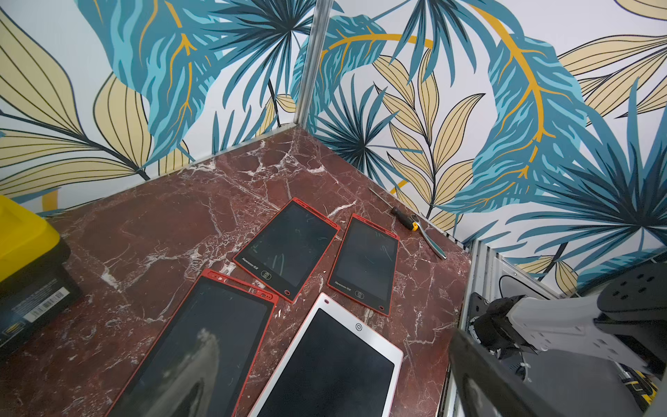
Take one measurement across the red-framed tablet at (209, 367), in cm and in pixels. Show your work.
Real size ≈ 14.5 cm
Edge pixels: (159, 334), (242, 390)
Apparent size = √((242 − 159)² + (390 − 334)²) = 100 px
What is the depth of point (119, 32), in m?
0.365
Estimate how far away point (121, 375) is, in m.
0.309
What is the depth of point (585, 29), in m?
0.443
